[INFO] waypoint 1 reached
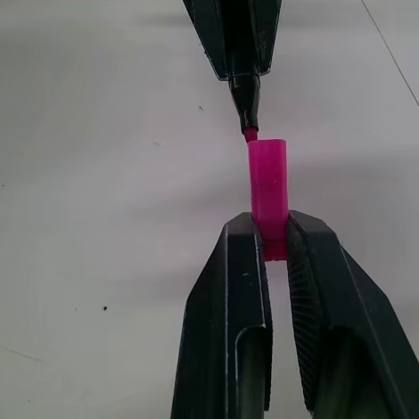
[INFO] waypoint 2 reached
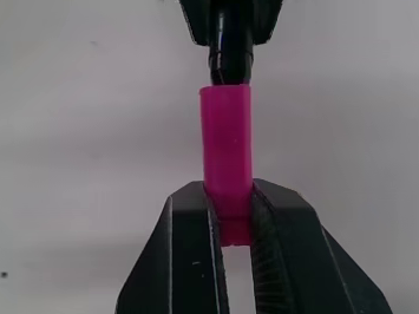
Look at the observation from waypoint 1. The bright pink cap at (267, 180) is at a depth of 9.4 centimeters.
